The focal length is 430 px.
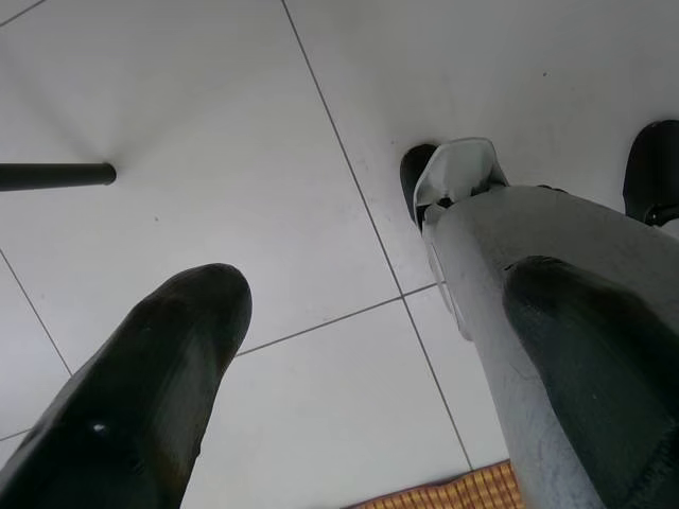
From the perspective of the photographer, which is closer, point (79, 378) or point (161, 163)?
point (79, 378)

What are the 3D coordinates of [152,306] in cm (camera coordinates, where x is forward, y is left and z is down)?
(7.3, 3.2, 0.9)

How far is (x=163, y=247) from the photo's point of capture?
61.9 cm

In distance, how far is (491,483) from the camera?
66.7 cm

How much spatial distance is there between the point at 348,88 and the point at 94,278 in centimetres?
46.0

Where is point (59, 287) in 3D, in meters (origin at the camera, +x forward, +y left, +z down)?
(0.650, 0.428, 0.051)

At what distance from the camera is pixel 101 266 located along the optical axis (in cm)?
63.5

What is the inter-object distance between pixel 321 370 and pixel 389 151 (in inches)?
13.36

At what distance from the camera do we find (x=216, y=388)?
87 millimetres

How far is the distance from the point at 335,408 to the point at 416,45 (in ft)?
1.734

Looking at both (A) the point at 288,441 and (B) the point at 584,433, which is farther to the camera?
(A) the point at 288,441

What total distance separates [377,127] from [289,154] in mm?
120

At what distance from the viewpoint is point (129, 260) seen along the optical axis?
0.628 metres

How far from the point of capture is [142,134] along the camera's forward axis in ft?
1.887

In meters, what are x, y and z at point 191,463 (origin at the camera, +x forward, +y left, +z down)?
(0.075, 0.027, 0.037)

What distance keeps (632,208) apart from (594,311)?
57.4cm

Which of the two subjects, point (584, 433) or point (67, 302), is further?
point (67, 302)

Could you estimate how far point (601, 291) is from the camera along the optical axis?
0.075 meters

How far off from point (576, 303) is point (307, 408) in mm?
652

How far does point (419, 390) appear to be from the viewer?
25.81 inches

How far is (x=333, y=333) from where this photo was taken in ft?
2.109
